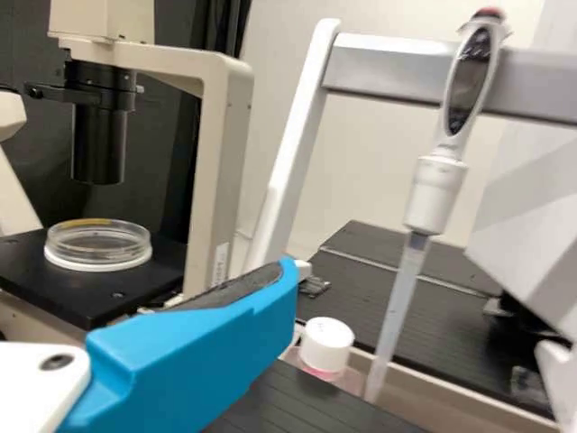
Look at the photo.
<question>Not the pixel distance, the real one: how far is pixel x=123, y=107 from pixel x=513, y=315?</question>
<answer>469 mm.</answer>
<question>distance from camera to the dish near x=97, y=244?</question>
<answer>411 mm.</answer>
<question>What distance separates pixel x=513, y=315 from the camera?</question>
<answer>461 mm.</answer>
